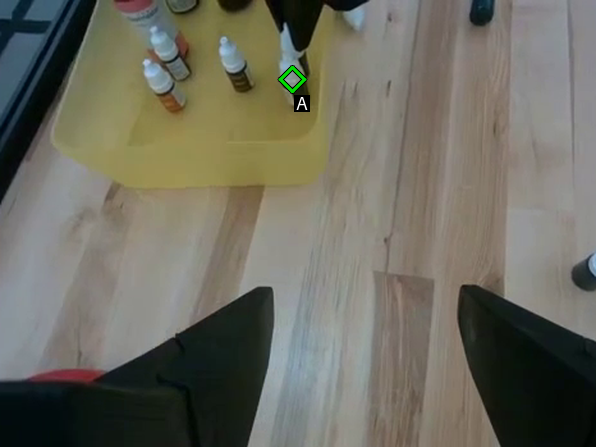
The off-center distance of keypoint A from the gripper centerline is 1.6 inches to the left.
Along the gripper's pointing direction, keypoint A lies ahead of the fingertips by 9.3 inches.
